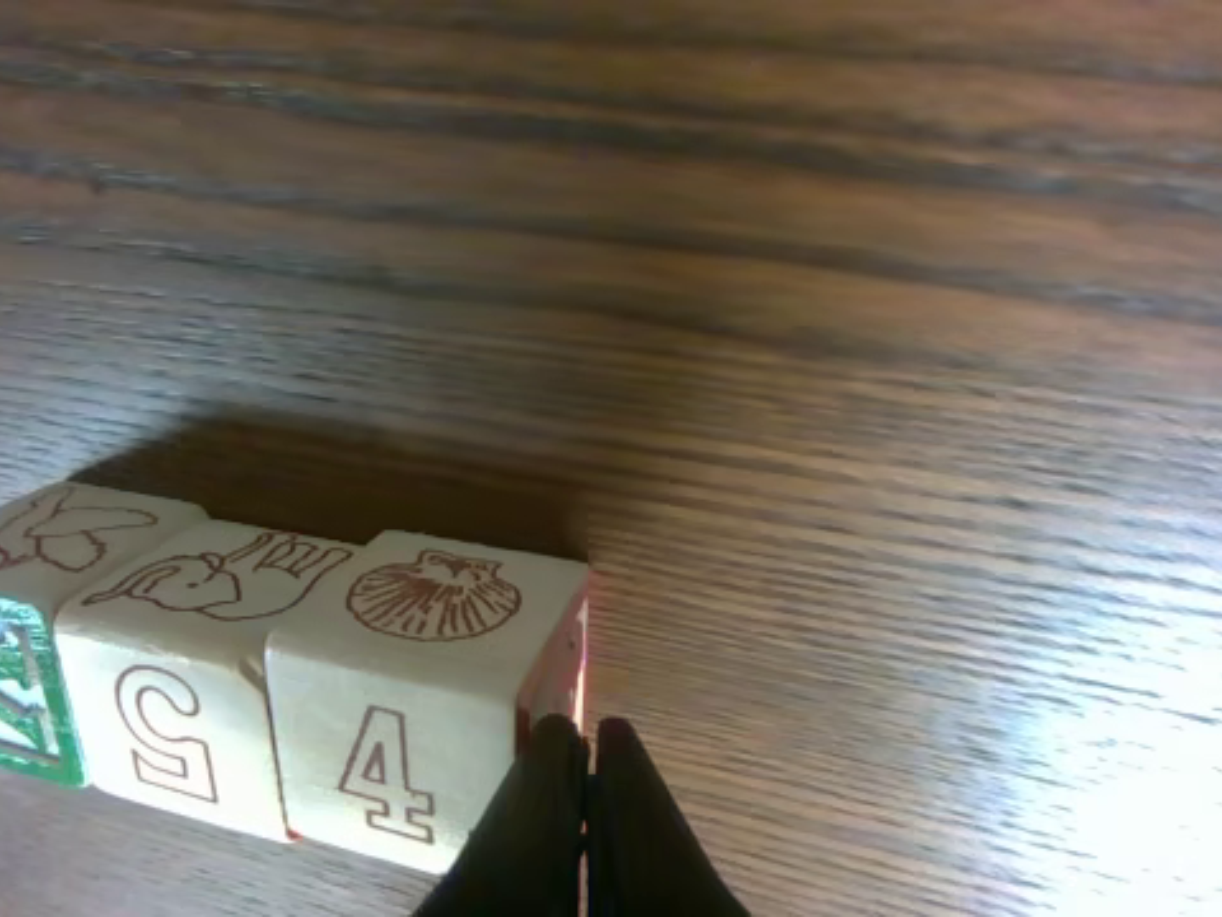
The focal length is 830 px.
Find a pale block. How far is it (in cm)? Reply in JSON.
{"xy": [161, 632], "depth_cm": 9.7}
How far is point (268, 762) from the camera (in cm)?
9.8
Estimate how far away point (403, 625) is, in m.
0.097
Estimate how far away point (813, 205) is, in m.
0.090
